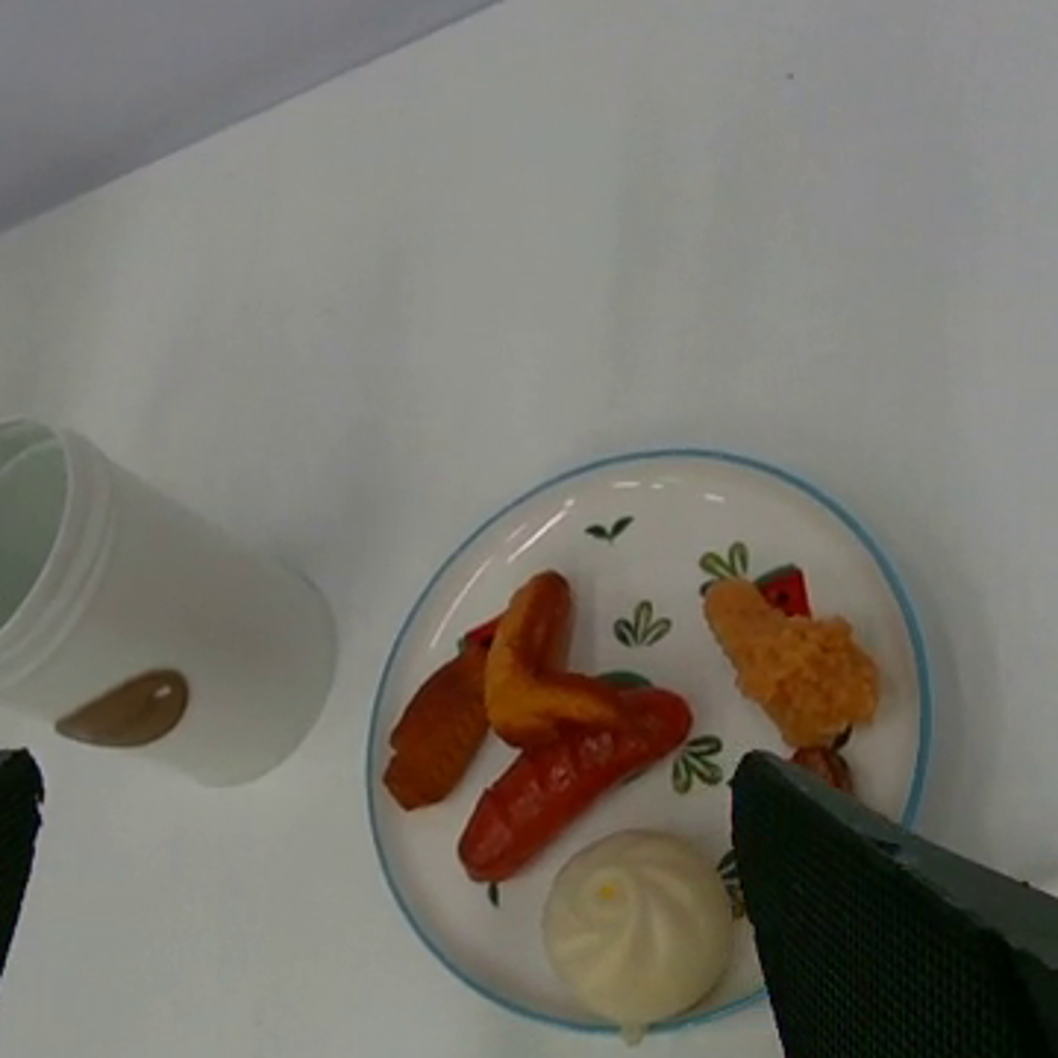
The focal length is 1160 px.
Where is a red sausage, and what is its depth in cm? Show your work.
Location: (553, 783)
Opposite edges: (462, 856), (671, 694)
Size in the image = √((671 − 462)² + (856 − 694)²) = 264 px
Physical size ≈ 9.1 cm
Distance = focal length × physical size / size in the image = 1160 × 9.1 / 264 = 40.0 cm
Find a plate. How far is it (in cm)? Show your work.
Location: (636, 527)
Opposite edges: (392, 888), (876, 544)
Size in the image = √((876 − 392)² + (888 − 544)²) = 594 px
Physical size ≈ 20.6 cm
Distance = focal length × physical size / size in the image = 1160 × 20.6 / 594 = 40.2 cm
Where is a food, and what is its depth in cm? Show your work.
Location: (636, 915)
Opposite edges: (559, 978), (720, 876)
Size in the image = √((720 − 559)² + (978 − 876)²) = 191 px
Physical size ≈ 5.8 cm
Distance = focal length × physical size / size in the image = 1160 × 5.8 / 191 = 35.2 cm
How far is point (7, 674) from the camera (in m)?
0.403
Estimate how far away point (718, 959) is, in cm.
34.3
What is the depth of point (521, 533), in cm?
45.6
